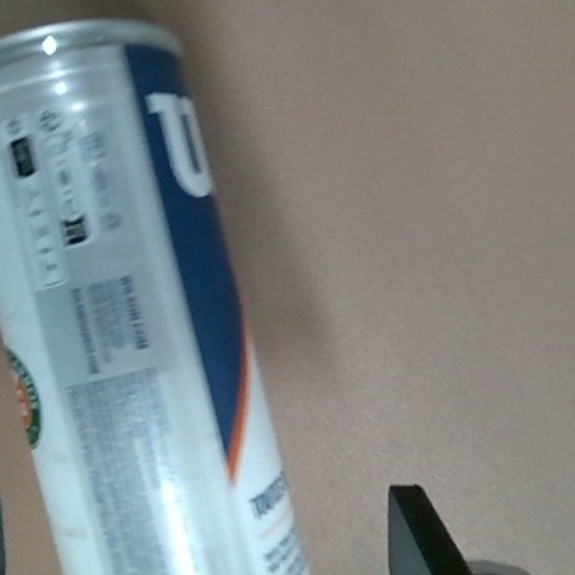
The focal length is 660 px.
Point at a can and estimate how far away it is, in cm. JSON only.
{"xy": [138, 409], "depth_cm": 16.5}
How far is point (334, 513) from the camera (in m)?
0.246
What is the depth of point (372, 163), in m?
0.246
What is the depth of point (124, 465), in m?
0.165
